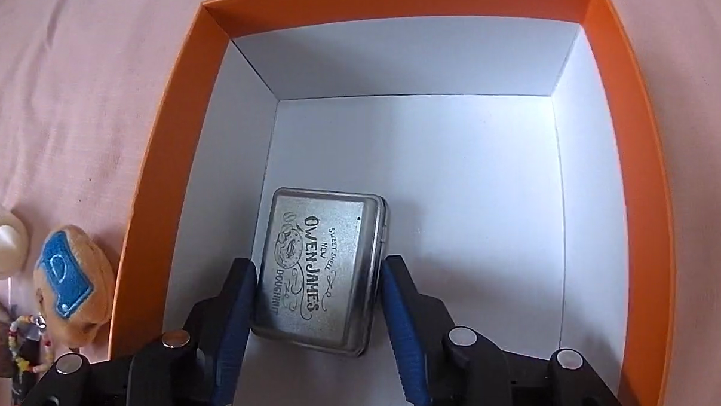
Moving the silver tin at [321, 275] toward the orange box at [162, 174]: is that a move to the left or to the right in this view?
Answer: left
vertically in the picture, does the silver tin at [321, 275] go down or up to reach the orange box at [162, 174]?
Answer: up
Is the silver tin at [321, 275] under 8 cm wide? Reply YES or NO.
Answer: YES
